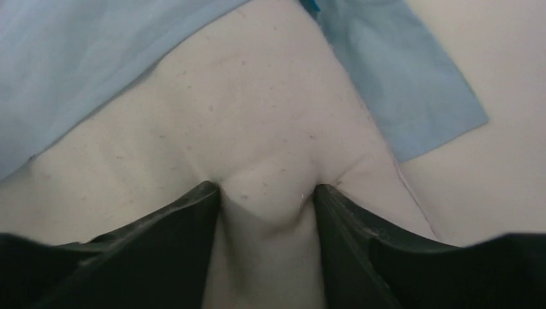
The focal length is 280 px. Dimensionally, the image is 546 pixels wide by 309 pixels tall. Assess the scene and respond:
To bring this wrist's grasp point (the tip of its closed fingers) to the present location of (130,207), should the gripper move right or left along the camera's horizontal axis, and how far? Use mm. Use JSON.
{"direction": "left", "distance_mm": 68}

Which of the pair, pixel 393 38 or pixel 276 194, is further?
pixel 393 38

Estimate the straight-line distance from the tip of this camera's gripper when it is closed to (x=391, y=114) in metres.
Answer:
0.16

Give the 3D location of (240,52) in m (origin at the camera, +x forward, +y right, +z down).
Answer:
(0.136, -0.015, -0.050)

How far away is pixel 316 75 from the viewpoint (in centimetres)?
13.9

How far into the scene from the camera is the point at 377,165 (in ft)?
0.44

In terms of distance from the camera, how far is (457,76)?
0.756 ft

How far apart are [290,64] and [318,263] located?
96 mm

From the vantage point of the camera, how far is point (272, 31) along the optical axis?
0.454 feet

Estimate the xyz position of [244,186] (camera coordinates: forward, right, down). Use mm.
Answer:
(124, -11, 15)

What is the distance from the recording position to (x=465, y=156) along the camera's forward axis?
227 mm

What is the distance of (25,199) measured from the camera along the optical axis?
155mm

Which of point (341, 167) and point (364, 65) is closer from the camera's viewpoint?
point (341, 167)

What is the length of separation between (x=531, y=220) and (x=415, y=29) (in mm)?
178

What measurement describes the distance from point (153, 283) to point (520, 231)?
26.5cm

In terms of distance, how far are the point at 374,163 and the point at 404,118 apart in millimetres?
133

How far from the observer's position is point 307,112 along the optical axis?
134mm

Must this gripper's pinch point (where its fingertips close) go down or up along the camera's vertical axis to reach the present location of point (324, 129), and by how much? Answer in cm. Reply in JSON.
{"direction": "up", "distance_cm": 3.0}

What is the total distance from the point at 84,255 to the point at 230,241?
3.61 inches

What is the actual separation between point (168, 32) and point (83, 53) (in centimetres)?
5.0

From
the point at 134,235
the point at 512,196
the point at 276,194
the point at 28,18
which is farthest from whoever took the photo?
the point at 512,196

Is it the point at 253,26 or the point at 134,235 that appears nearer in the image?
the point at 134,235

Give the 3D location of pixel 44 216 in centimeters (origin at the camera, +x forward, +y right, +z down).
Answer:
(15.0, -12.4, 3.5)

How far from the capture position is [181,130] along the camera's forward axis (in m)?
0.14

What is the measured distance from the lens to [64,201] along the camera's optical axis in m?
0.15

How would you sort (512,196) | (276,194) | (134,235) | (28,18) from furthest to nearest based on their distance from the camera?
(512,196) > (28,18) > (276,194) > (134,235)

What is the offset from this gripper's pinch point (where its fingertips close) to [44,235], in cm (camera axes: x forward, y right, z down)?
(0.0, -12.1, 2.6)
